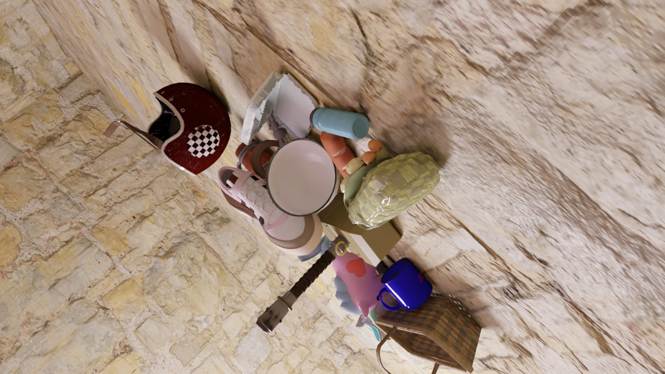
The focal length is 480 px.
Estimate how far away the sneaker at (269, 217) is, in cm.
100.9
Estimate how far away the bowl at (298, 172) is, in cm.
95.3
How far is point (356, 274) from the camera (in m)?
1.076
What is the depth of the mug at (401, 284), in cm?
105.5
